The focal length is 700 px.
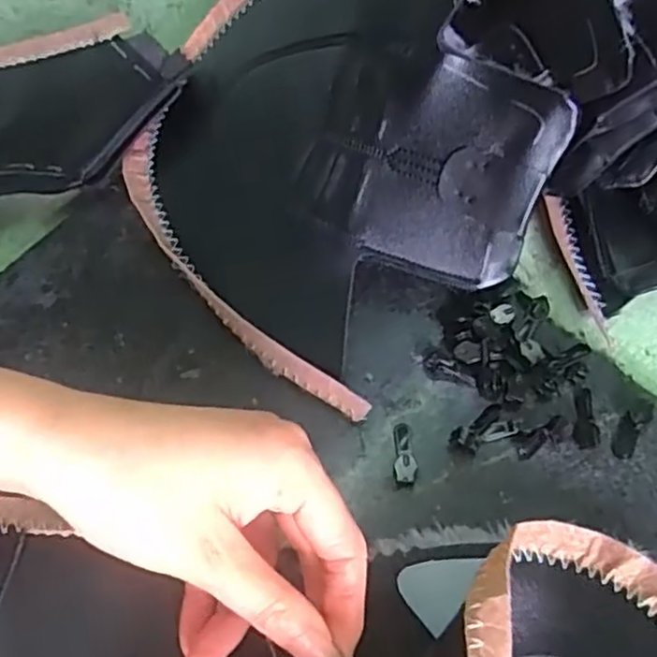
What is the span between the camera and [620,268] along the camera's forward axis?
35.7 cm

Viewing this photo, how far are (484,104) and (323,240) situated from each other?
0.310 feet

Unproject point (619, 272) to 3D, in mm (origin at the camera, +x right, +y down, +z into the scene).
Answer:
(148, -28, 357)

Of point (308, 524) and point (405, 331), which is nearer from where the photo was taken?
point (308, 524)

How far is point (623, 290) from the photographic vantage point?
356 mm

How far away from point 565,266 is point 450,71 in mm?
135

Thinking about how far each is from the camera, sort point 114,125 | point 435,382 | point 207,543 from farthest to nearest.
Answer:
1. point 114,125
2. point 435,382
3. point 207,543

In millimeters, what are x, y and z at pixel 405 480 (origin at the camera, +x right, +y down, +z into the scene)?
(34, 67, 310)

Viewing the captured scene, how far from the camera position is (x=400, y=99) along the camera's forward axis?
314mm

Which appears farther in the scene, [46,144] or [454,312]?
[46,144]

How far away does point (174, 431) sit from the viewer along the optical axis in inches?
9.18

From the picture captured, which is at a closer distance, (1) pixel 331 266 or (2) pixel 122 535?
(2) pixel 122 535

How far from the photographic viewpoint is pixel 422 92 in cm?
30.8

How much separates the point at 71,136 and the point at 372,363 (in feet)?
0.69

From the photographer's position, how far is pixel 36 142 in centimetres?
38.8

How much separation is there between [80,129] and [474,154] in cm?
21.9

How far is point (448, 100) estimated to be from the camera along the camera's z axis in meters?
0.30

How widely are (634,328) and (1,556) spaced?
1.034 ft

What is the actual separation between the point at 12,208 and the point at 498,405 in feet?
0.97

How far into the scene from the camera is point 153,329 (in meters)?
0.35

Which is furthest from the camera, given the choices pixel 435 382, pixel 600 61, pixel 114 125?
pixel 114 125

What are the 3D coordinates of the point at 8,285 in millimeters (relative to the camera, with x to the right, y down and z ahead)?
(-163, -22, 359)

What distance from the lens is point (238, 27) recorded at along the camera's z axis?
0.38 metres
